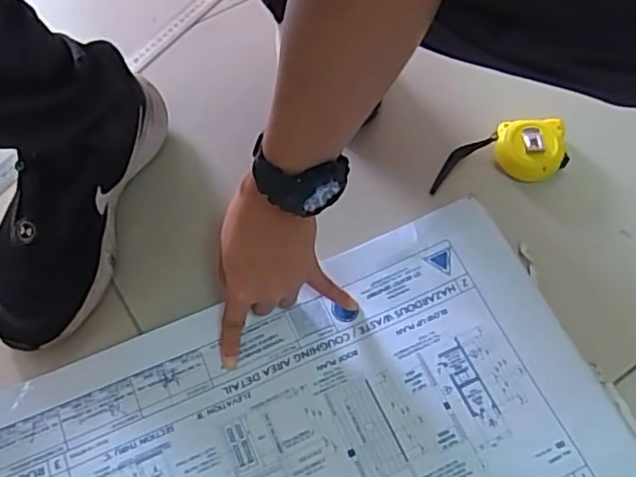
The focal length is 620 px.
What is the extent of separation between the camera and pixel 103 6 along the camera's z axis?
856 millimetres

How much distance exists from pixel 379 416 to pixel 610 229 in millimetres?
307

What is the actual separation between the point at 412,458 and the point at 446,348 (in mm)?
104

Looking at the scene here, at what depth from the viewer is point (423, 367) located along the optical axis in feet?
1.84

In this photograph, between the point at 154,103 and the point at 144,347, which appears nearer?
the point at 144,347

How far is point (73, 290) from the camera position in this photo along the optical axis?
0.57 m

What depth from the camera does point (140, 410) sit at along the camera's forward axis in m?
0.54

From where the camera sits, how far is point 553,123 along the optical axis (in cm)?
65.4

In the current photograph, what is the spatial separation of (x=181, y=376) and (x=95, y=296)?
116mm

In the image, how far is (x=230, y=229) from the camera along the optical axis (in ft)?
1.66

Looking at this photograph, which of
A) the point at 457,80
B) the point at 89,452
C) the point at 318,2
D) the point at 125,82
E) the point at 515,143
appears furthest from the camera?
the point at 457,80

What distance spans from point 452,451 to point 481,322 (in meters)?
0.12

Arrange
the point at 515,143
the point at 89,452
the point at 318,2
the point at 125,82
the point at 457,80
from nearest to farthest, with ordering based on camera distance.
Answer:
the point at 318,2, the point at 89,452, the point at 125,82, the point at 515,143, the point at 457,80

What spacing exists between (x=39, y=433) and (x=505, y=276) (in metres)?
0.44

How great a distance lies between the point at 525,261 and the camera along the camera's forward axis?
0.61 metres

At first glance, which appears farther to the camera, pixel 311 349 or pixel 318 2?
pixel 311 349

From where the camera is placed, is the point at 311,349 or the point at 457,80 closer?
the point at 311,349

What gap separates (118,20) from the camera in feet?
2.82

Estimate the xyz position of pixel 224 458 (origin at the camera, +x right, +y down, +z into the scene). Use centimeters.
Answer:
(-7.9, 18.7, 52.5)

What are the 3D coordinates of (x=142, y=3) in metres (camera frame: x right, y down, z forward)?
(-0.245, -0.328, 0.862)

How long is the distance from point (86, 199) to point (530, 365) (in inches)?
17.00

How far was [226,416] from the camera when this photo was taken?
21.28 inches

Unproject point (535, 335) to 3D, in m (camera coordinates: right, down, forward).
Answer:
(0.201, 0.090, 0.572)
